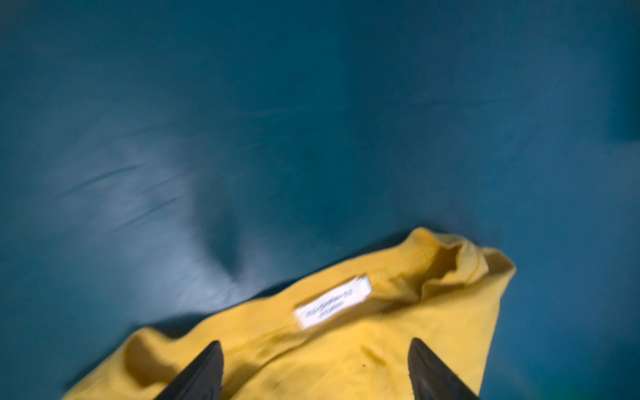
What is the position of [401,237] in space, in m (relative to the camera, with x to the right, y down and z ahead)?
(0.050, 0.017, 0.133)

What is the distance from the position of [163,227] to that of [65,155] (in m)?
0.040

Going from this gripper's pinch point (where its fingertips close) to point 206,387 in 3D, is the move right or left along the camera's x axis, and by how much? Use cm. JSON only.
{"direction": "left", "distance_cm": 3.7}

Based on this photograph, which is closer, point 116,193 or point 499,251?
point 116,193

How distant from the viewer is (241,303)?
0.122m

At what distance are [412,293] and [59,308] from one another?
17.9 centimetres

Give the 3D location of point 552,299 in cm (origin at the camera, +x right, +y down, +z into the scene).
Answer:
(20.7, 7.6, 19.6)

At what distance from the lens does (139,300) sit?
4.23 inches

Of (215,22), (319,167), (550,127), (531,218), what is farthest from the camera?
(531,218)

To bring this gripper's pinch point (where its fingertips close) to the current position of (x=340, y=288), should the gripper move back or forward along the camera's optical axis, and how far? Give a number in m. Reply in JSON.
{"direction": "forward", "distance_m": 0.034}

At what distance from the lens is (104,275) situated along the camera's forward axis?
0.100 metres

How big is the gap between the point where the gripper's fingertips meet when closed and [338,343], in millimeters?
52

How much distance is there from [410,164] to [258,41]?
88 millimetres

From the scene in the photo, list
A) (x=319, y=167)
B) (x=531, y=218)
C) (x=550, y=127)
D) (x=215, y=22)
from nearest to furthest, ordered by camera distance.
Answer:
(x=215, y=22)
(x=319, y=167)
(x=550, y=127)
(x=531, y=218)

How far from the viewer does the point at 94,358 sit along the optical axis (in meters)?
0.112

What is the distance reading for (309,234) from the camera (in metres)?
0.118

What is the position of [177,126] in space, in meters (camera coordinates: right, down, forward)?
(-0.055, -0.029, 0.088)

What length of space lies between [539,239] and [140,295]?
256 millimetres

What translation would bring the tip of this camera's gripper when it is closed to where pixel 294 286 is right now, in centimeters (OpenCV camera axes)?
(-1.2, -0.9, 2.9)

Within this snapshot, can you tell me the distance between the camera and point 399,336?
136 mm

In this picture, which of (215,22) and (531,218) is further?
(531,218)

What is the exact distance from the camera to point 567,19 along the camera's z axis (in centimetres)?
11.2

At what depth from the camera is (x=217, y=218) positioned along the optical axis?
0.103 metres

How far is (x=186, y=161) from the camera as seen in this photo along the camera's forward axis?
0.093 metres

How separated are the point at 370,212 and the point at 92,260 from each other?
0.130 m

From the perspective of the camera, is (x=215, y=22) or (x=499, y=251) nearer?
(x=215, y=22)

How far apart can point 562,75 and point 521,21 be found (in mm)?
43
